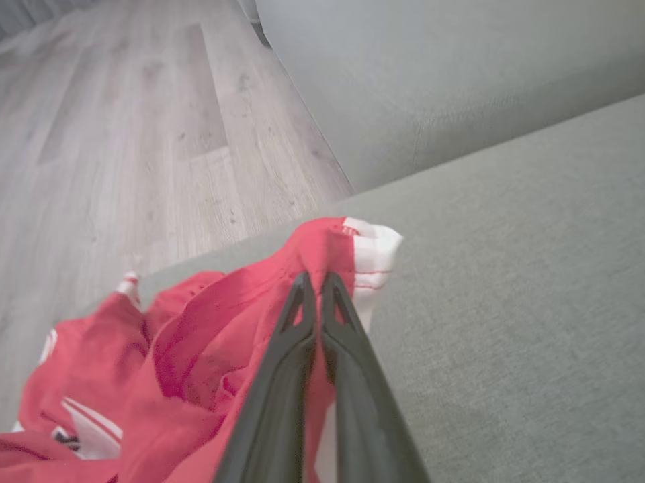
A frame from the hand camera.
From the viewpoint of this photo, the grey cushion at (557,302) is 0.211 meters away.
From the lens, the point at (207,75) is about 1.377 meters away.
Looking at the point at (486,129) and the point at (17,450), what sits nearer the lens is the point at (17,450).
